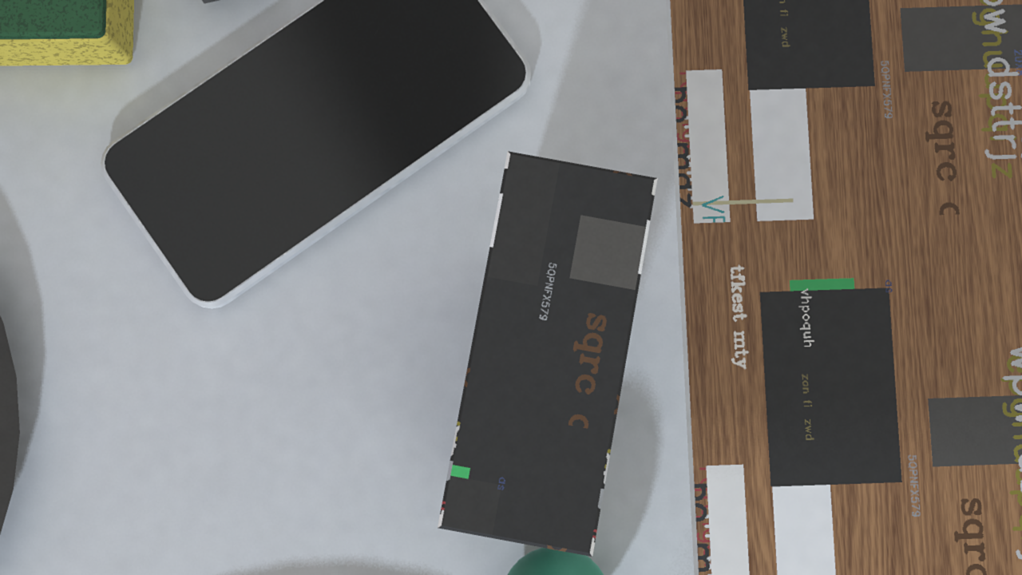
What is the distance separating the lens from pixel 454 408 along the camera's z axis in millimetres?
463

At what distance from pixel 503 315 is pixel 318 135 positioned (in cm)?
20.2

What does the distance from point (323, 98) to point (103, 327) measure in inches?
4.73

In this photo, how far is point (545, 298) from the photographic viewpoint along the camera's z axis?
289mm

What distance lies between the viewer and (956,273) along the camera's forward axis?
46.26 inches

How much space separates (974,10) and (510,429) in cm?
106.8

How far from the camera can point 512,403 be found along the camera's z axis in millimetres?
286

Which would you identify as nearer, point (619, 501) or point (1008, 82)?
point (619, 501)

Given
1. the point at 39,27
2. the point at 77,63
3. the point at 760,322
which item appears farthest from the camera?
the point at 760,322

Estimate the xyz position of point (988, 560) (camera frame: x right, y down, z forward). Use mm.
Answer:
(444, 254, 1145)

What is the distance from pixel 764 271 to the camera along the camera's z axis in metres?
1.175

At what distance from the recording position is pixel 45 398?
462mm

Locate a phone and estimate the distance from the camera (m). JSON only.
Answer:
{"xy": [307, 133], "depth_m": 0.466}

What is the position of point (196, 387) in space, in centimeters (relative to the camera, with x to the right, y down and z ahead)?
(-11.9, 3.8, 46.3)

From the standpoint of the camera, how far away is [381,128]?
1.528 ft

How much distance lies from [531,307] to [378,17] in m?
0.219

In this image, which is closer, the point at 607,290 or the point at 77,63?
the point at 607,290

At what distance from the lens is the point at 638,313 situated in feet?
1.531
